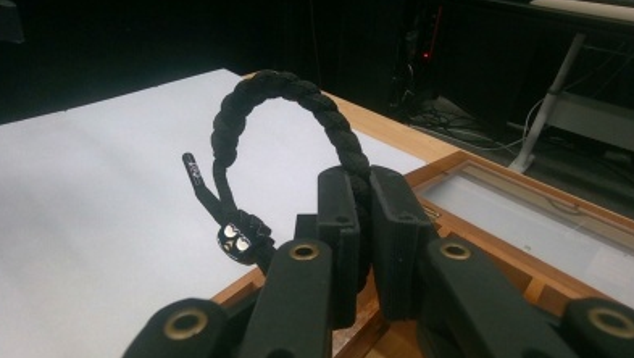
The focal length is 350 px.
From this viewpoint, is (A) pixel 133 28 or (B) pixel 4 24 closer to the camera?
(B) pixel 4 24

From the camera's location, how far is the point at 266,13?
1.357 metres

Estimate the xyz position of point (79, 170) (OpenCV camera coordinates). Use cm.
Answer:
(-24.5, -0.9, 36.1)

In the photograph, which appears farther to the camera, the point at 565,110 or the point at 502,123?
the point at 502,123

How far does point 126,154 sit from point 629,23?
1.086m

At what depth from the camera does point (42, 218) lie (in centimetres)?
30.3

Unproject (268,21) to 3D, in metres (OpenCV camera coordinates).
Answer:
(-0.191, -0.624, 1.375)

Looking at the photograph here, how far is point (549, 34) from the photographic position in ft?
4.650

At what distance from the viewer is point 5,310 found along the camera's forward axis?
0.235 meters

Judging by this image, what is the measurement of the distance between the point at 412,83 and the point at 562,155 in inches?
32.95

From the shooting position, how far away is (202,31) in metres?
1.126

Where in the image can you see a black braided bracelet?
(300, 131)

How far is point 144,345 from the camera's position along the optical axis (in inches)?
1.96

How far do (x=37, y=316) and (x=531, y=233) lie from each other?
15.47 inches

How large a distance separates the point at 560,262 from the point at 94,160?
0.461 meters

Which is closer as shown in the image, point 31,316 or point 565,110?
point 31,316

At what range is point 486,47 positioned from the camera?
5.444 ft

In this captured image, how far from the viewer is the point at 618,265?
0.292 metres
